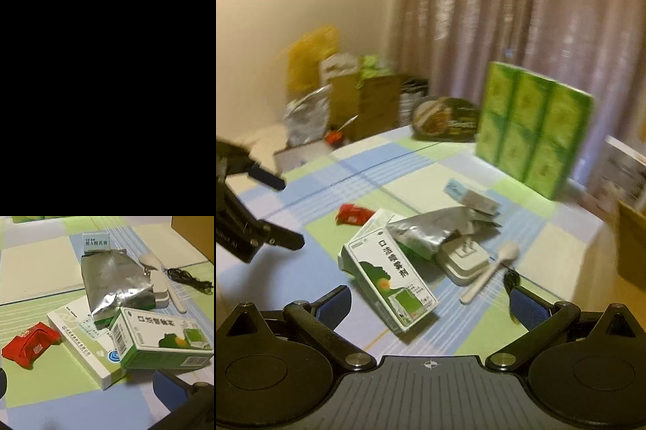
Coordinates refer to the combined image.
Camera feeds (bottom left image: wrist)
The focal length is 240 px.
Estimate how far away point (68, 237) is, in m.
0.49
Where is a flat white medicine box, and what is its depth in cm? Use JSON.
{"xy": [85, 348], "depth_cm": 26.3}
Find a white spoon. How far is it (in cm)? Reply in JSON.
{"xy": [174, 296], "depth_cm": 34.7}
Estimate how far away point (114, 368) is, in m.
0.24
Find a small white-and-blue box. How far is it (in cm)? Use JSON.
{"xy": [96, 242], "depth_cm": 32.9}
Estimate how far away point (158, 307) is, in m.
0.33
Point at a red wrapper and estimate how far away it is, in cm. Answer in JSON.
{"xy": [30, 344], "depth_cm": 27.6}
